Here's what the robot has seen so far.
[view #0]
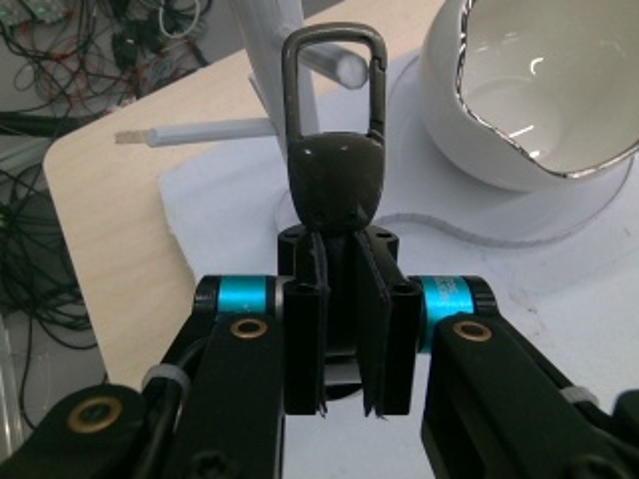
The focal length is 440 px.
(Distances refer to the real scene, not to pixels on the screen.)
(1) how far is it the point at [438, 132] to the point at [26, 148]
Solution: 44.7 in
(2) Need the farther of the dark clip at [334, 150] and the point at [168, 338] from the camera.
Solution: the point at [168, 338]
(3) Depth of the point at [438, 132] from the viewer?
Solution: 10.2 in
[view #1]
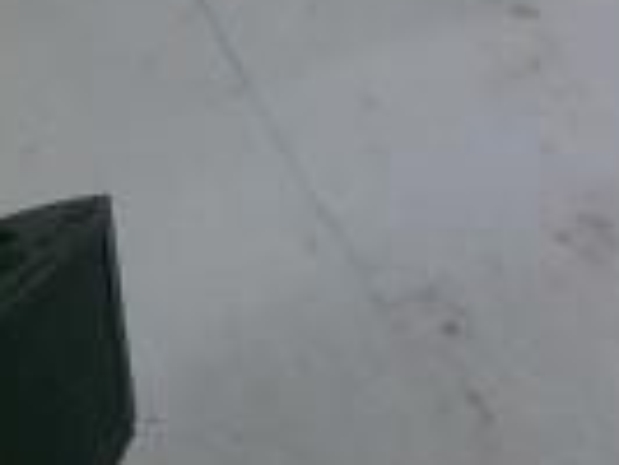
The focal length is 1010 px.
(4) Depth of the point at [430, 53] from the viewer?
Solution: 8.3 in
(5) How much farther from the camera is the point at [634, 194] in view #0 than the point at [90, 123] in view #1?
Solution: 3.6 in
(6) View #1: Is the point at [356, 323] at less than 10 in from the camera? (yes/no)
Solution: yes
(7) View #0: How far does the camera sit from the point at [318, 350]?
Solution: 3.3 in
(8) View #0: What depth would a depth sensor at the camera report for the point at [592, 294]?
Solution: 11.3 in
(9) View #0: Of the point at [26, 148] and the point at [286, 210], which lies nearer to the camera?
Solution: the point at [286, 210]
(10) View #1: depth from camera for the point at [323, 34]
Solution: 8.6 in
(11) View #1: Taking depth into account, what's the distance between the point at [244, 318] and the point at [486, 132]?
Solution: 2.4 in
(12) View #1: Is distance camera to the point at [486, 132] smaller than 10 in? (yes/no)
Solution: yes
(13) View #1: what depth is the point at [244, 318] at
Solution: 7.4 in
